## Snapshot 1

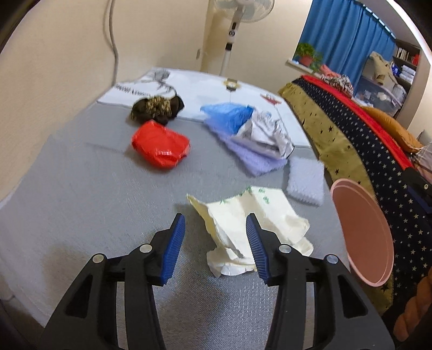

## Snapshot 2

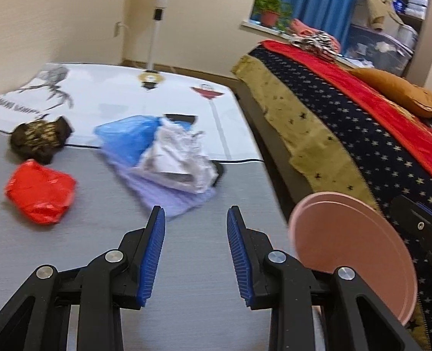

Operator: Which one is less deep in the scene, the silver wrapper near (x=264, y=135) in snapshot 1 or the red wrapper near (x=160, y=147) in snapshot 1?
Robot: That would be the red wrapper.
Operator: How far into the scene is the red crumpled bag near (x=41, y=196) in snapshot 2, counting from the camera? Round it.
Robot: Its depth is about 0.18 meters.
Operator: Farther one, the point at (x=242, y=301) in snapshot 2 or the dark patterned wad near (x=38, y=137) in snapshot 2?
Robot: Probably the dark patterned wad near (x=38, y=137) in snapshot 2.
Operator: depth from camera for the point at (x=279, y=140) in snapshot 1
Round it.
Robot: Roughly 0.23 meters.
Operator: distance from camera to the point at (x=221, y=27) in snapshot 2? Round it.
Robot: Its depth is about 1.32 meters.
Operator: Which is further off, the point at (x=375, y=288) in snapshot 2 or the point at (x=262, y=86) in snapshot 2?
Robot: I think the point at (x=262, y=86) in snapshot 2.
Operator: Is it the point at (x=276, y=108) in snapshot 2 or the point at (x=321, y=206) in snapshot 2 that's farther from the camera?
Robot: It would be the point at (x=276, y=108) in snapshot 2.
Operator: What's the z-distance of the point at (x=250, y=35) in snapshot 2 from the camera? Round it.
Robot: Close to 1.40 meters.
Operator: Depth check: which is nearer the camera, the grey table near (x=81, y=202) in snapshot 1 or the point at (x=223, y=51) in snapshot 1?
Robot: The grey table near (x=81, y=202) in snapshot 1, I think.
